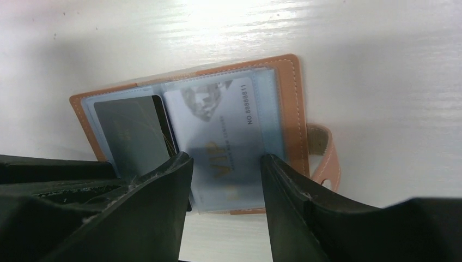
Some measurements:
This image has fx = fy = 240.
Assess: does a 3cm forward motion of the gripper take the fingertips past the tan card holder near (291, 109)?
yes
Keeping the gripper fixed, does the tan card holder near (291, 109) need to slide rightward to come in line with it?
no
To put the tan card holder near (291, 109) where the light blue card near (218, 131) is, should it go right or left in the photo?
left
